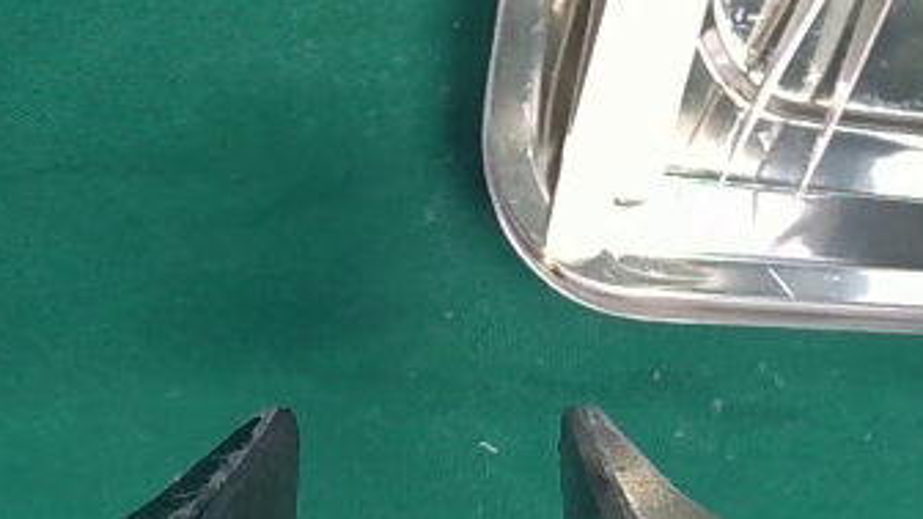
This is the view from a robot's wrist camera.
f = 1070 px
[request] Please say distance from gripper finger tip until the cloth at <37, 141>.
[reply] Roughly 75 millimeters
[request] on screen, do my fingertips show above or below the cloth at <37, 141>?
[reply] Below
